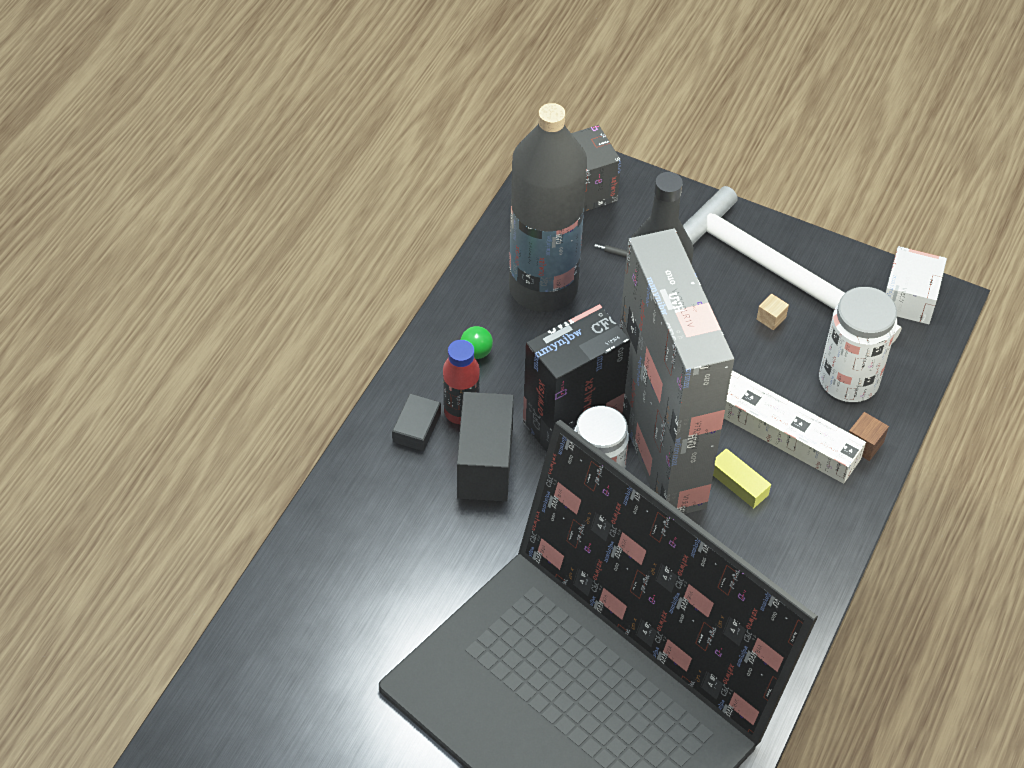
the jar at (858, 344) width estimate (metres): 0.07
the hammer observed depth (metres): 2.48
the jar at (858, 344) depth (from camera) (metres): 2.27
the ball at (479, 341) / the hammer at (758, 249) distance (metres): 0.39
